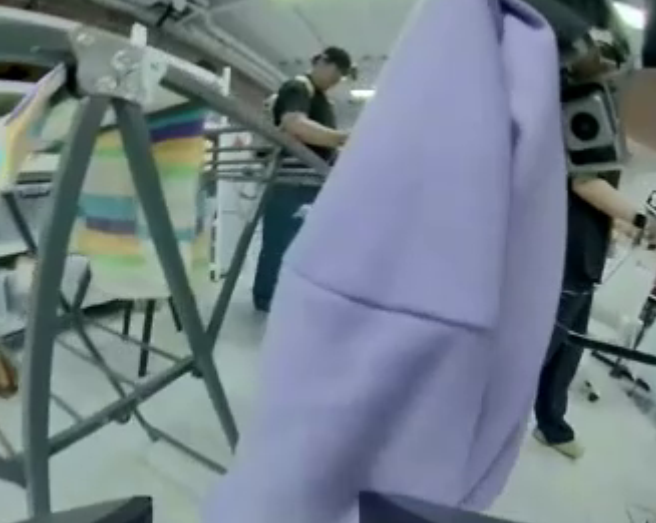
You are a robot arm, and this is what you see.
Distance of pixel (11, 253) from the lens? 42.9 inches.
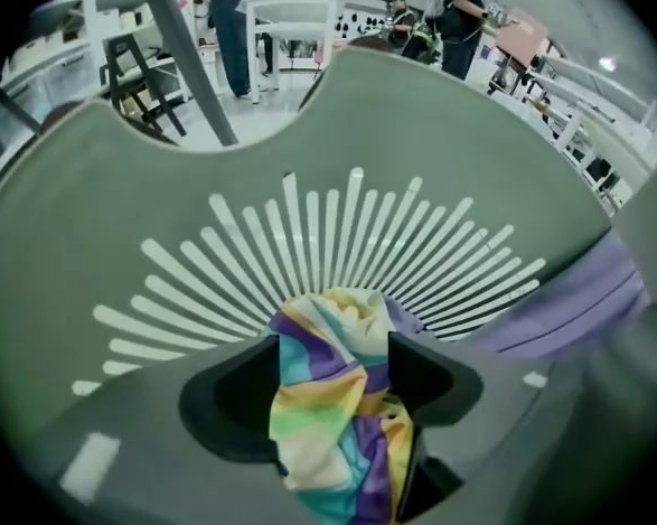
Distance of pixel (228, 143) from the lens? 7.9 inches.
